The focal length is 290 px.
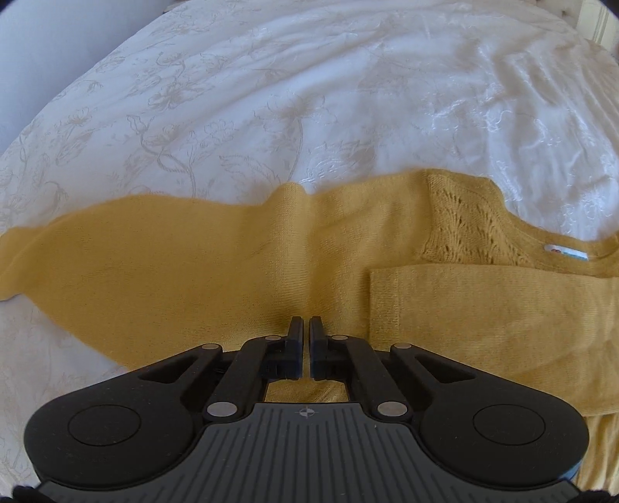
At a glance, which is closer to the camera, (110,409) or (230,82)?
(110,409)

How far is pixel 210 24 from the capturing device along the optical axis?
1.255 ft

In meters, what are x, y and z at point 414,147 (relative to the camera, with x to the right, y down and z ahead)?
(0.091, -0.096, 0.222)

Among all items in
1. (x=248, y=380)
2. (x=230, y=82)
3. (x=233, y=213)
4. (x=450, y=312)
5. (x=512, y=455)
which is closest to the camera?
(x=512, y=455)

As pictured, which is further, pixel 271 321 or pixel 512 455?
pixel 271 321

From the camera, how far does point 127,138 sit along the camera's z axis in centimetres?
25.2

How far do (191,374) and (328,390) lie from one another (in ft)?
0.257

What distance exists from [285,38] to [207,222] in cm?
32.3

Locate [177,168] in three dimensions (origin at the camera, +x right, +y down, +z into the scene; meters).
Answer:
(-0.114, -0.080, 0.225)

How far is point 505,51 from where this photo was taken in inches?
13.56

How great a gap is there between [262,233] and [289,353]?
0.335 feet

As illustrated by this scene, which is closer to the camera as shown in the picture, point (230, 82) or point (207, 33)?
point (230, 82)

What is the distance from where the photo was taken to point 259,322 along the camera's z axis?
0.536 ft

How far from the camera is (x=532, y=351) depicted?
141 mm

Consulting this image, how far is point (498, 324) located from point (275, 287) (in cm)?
14.4

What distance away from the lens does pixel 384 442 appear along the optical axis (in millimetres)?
50

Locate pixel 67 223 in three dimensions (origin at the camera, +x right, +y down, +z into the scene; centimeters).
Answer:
(-22.2, -3.4, 19.7)

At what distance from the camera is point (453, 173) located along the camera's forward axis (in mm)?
200

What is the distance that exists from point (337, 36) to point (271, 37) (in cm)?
9.8

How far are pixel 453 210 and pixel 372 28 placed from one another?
0.372 m

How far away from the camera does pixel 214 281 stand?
178mm

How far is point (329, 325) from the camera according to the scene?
6.51 inches

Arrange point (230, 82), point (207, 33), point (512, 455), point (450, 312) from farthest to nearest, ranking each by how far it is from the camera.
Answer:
point (207, 33), point (230, 82), point (450, 312), point (512, 455)
